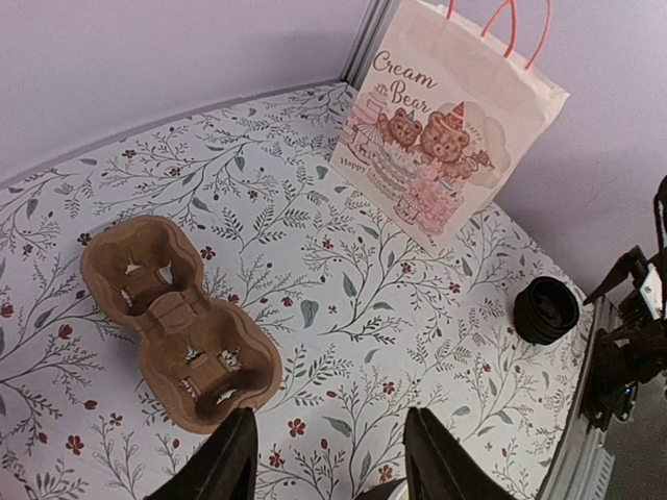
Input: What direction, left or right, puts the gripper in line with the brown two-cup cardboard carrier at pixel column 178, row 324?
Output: left
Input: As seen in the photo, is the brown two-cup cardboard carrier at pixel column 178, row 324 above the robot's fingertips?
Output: yes
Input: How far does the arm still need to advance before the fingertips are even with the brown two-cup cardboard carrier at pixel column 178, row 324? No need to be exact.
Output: approximately 0.15 meters
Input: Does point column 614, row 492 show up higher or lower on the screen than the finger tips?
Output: lower
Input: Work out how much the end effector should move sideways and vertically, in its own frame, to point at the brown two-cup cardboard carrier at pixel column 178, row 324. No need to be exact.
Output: left: 0.12 meters / down: 0.09 meters
